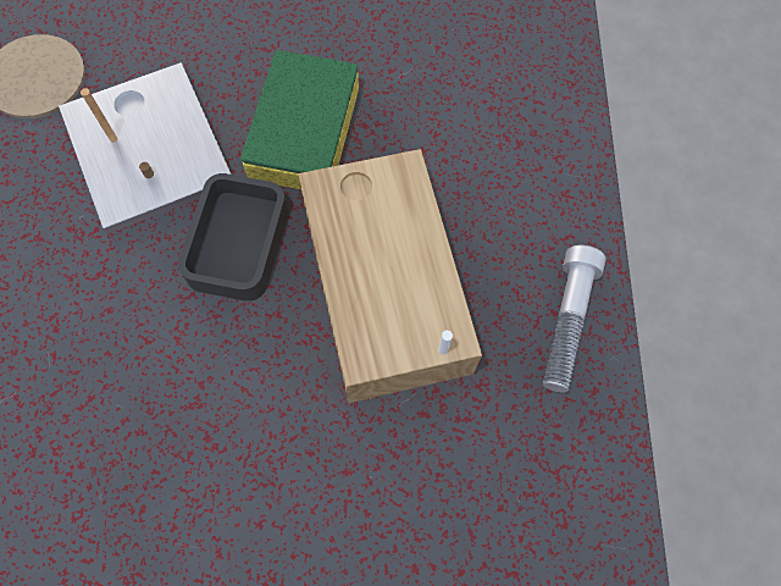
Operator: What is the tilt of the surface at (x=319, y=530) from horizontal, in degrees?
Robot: 0
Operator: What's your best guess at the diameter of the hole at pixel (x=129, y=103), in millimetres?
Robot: 27
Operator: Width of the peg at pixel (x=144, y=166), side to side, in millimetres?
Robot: 8
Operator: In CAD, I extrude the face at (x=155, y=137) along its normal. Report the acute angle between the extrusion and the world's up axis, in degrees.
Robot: 0
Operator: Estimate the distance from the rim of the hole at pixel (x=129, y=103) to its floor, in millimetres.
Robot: 5
